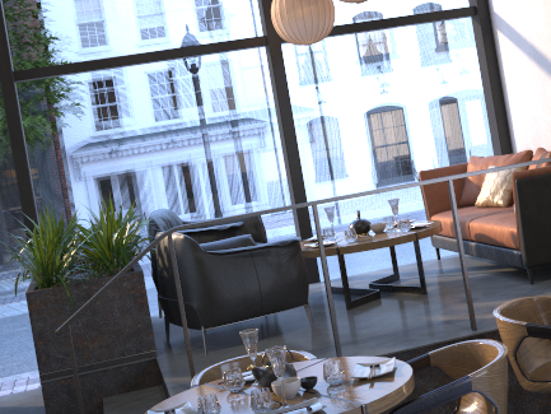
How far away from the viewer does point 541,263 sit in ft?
23.7

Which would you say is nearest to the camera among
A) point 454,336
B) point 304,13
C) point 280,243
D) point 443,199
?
point 454,336

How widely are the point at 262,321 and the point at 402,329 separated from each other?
1452mm

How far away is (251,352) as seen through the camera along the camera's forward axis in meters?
4.81

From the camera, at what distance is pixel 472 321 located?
614 centimetres

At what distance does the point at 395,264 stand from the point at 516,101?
180 centimetres

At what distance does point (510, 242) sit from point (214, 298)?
2.01 metres

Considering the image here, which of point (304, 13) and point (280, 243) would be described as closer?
point (280, 243)

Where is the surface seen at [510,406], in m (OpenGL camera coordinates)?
(1.28, -1.09, -6.13)

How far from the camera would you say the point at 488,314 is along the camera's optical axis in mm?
6546

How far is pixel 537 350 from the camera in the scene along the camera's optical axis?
561 centimetres

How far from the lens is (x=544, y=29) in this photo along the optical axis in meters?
8.33

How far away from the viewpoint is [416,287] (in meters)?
7.71

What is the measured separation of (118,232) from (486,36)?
3.79 m

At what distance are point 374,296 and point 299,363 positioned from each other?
2.76 metres

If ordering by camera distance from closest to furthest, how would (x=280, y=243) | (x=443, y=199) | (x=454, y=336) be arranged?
1. (x=454, y=336)
2. (x=280, y=243)
3. (x=443, y=199)

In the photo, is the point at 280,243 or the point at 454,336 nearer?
the point at 454,336

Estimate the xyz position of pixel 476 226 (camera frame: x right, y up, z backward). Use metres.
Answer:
(1.44, -0.14, -8.03)

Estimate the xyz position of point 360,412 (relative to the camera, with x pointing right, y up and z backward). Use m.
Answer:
(0.31, -0.74, -4.15)

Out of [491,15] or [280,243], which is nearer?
[280,243]

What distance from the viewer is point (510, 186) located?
8.47 m

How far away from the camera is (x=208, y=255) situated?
22.7ft

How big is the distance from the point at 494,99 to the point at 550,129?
0.93 meters
